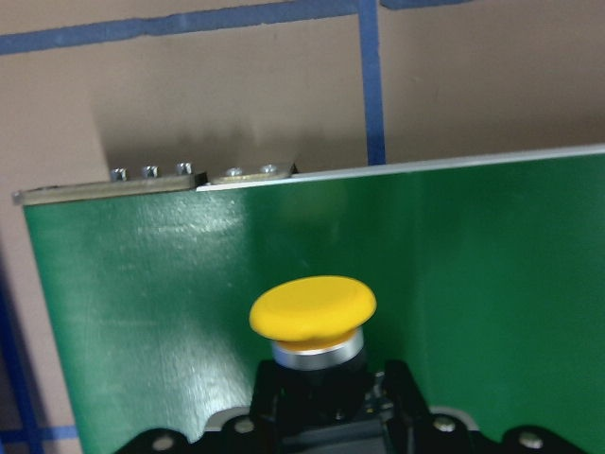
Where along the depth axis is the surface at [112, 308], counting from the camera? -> Measured from the camera, the surface at [112, 308] is 7.7 inches away.
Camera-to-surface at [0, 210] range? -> The image puts the surface at [0, 210] at a depth of 10.1 inches.
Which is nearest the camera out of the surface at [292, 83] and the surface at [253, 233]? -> Of the surface at [292, 83] and the surface at [253, 233], the shallower in depth is the surface at [253, 233].
